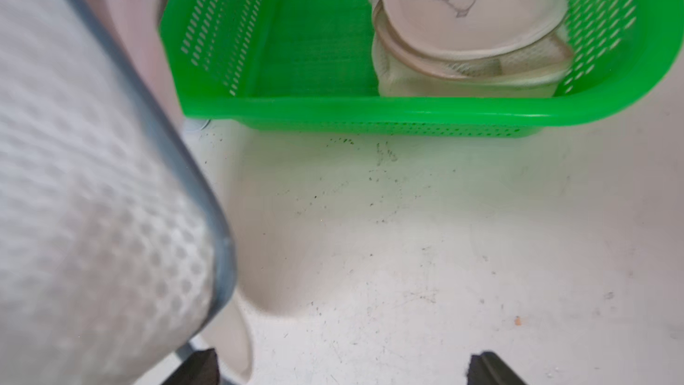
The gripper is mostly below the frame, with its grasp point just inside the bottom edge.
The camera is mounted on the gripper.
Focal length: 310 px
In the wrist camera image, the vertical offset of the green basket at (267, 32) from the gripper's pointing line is 8.0 cm up.
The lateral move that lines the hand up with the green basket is 10.5 cm left.
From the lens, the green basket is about 38.0 cm away.
